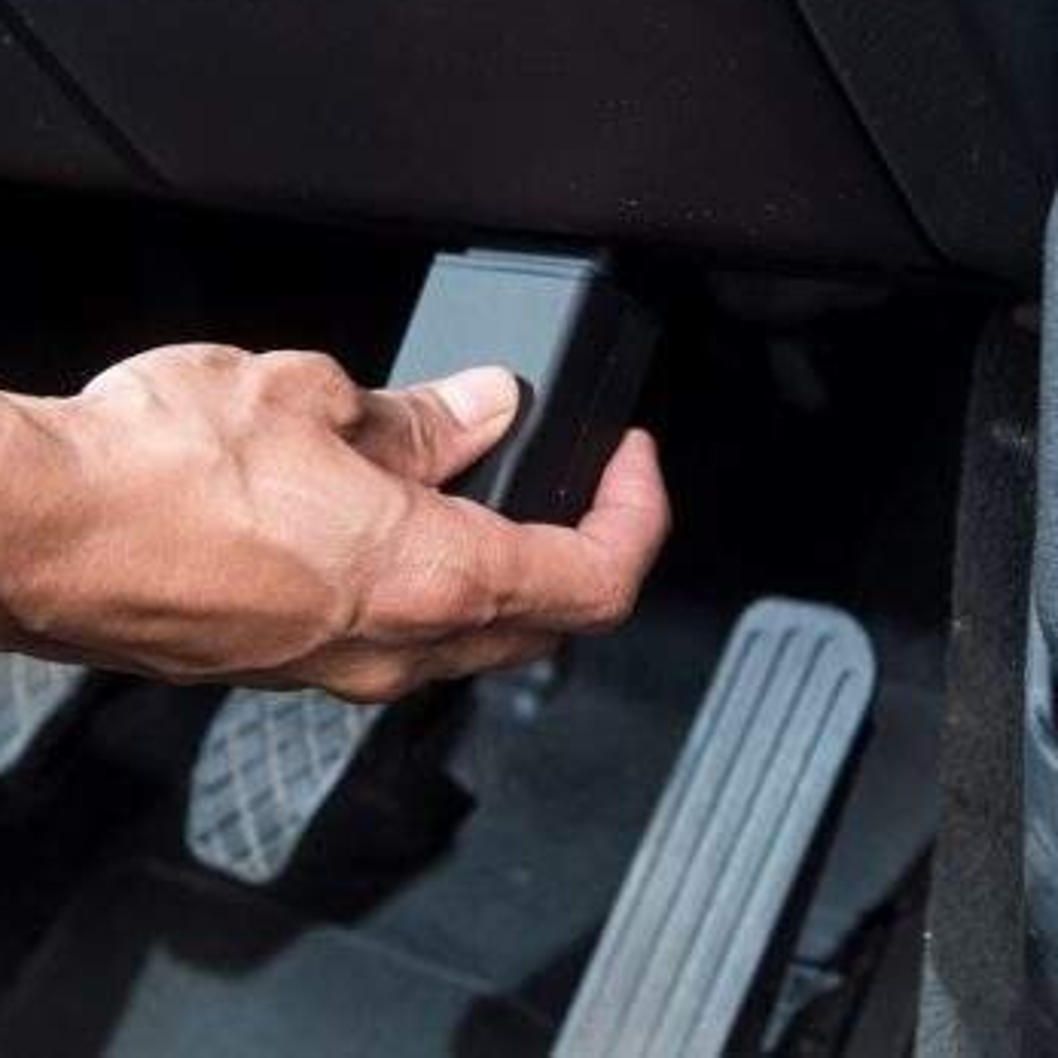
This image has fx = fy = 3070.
| the perforated pedal cover at 269,775 compared to the black device at 550,364, nearer | The black device. |
